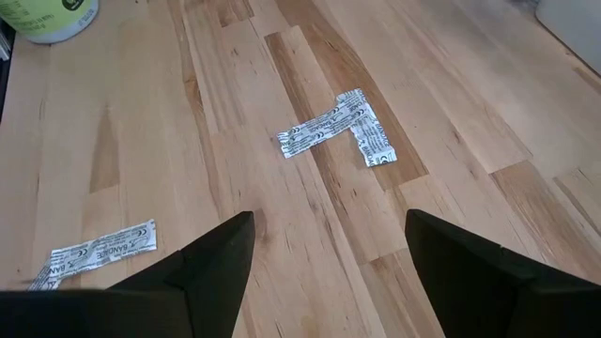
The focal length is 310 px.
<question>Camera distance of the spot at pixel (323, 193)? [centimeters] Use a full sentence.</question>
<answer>The camera is separated from the spot at pixel (323, 193) by 26.5 cm.</answer>
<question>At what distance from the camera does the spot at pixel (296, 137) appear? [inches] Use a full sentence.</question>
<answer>The spot at pixel (296, 137) lies at roughly 11.5 in from the camera.</answer>
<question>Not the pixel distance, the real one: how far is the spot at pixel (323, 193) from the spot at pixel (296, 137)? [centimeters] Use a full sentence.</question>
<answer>The straight-line distance between the spot at pixel (323, 193) and the spot at pixel (296, 137) is 6.3 cm.</answer>
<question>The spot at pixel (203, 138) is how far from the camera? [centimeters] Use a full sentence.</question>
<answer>Along the camera's viewing axis, the spot at pixel (203, 138) is 30.5 cm out.</answer>
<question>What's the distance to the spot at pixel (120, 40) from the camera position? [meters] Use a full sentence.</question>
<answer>Relative to the camera, the spot at pixel (120, 40) sits at a depth of 0.387 m.</answer>
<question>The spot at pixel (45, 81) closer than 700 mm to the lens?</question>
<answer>yep</answer>
